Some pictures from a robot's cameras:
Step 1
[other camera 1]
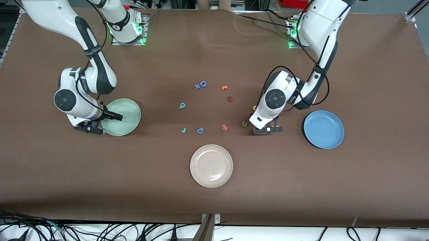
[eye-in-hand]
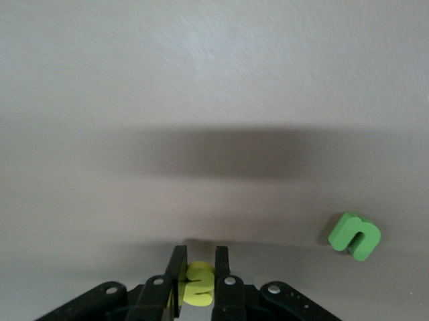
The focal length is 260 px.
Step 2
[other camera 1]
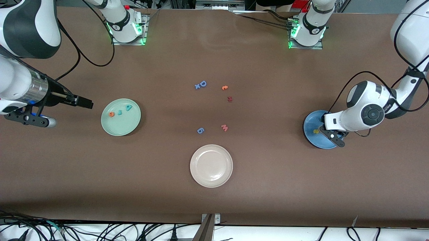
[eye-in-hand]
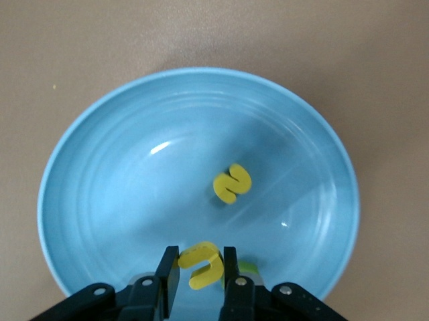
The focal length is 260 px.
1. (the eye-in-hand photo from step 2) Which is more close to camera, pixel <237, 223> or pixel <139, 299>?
pixel <139, 299>
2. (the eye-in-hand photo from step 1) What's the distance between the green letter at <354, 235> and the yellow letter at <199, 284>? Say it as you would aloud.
ten centimetres
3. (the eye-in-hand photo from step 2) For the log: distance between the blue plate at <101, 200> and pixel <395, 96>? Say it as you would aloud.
twenty-one centimetres
